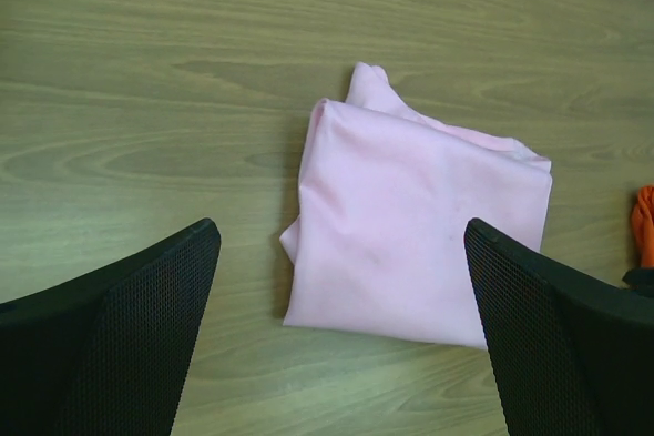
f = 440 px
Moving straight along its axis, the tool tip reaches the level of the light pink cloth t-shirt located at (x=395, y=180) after 0.149 metres.
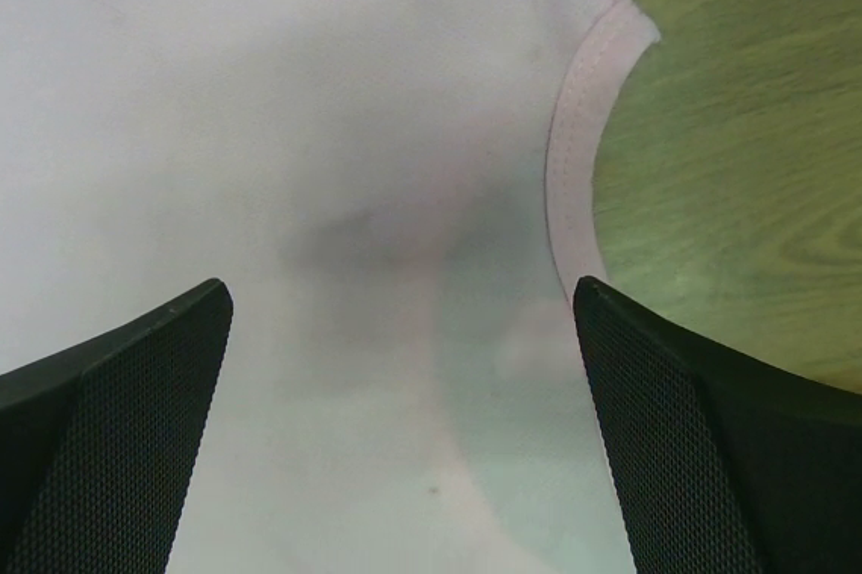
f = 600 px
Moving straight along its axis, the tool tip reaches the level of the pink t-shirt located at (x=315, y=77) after 0.059 metres.
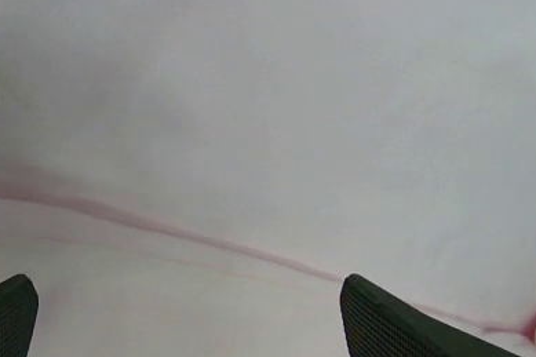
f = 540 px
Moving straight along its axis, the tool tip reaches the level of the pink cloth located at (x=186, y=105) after 0.085 metres.
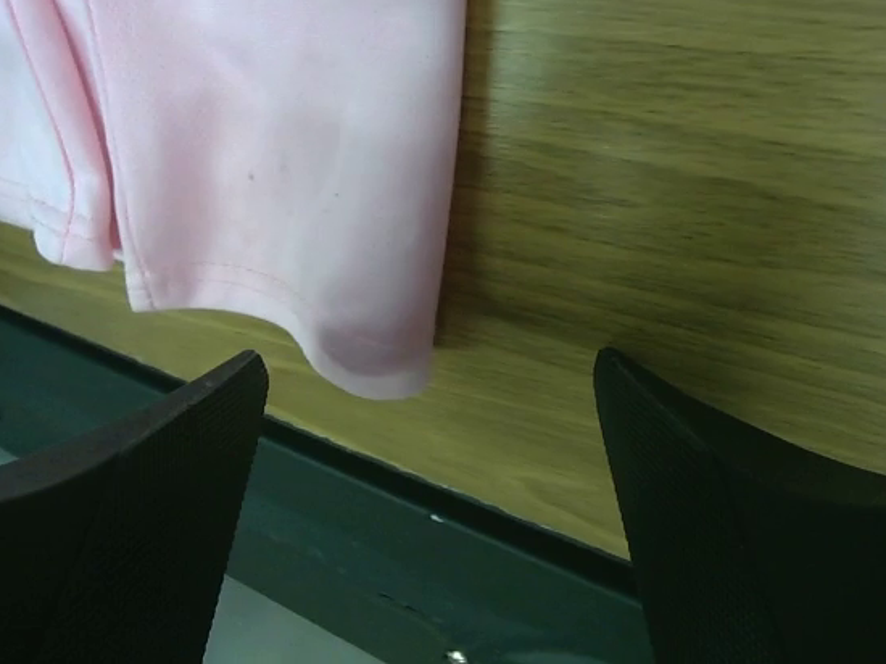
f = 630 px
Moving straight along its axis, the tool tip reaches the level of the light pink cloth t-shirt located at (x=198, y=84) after 0.062 metres.
